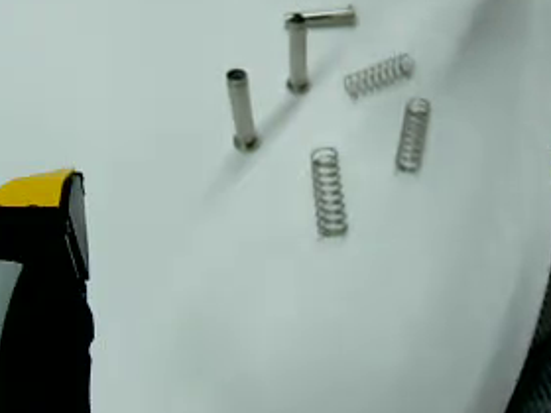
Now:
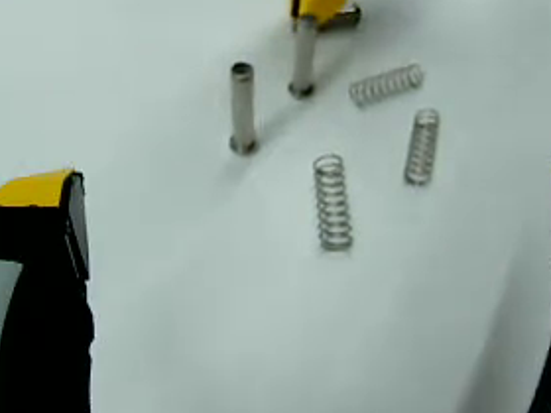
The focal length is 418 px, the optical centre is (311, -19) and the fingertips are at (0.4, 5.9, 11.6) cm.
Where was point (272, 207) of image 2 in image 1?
[272, 200]
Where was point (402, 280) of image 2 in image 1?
[395, 262]
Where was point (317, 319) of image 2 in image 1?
[316, 301]
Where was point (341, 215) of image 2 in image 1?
[336, 204]
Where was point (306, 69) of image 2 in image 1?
[300, 66]
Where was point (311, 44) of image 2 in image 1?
[304, 41]
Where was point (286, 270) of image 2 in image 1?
[285, 259]
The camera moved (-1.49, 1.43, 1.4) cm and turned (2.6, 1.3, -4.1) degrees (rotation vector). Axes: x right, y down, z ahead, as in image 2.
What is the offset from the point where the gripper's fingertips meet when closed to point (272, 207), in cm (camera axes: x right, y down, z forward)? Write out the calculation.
Match in image 1: (272, 200)
Lens distortion: large, but it mostly cancels out here
Without the rotation = (272, 200) rotated by (-2.6, -1.3, 4.1) degrees = (245, 222)
Disparity in x = 245 − 272 = -27 px
Pixels from centre = 245 − 311 = -66 px
Depth = (focal length × move right − pixels from centre × move ahead) / disparity = (418 × (-1.49) − (-66) × 1.4) / (-27) = (-622.82 − (-92.4)) / (-27) = -530.42 / (-27) = 19.6 cm
Right of the camera ≈ -2.1 cm
Down from the camera ≈ 11.8 cm
Offset = (right, down, depth) − fingertips = (-2.1, 11.8, 19.6) − (0.4, 5.9, 11.6) = (-2.5, 5.9, 8.0) cm
Between the fingers? no
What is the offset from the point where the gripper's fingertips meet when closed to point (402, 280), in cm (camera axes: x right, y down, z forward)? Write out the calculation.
Match in image 1: (395, 262)
Lens distortion: too large to triangulate
Depth ≈ 15.7 cm
Right of the camera ≈ 4.3 cm
Down from the camera ≈ 14.1 cm
Offset = (right, down, depth) − fingertips = (4.3, 14.1, 15.7) − (0.4, 5.9, 11.6) = (3.9, 8.2, 4.1) cm
Between the fingers? no
